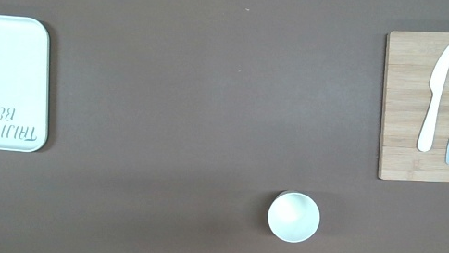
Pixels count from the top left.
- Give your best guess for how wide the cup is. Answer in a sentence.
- I'd estimate 82 mm.
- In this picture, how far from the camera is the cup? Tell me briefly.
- 591 mm or so.
